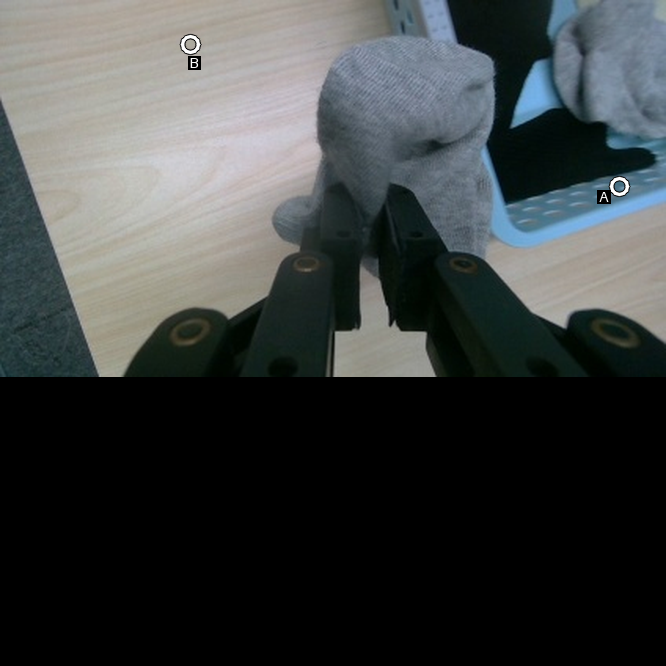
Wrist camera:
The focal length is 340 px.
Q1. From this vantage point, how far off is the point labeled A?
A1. 18.3 cm.

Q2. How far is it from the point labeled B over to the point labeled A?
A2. 26.0 cm.

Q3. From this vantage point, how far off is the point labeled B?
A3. 21.0 cm.

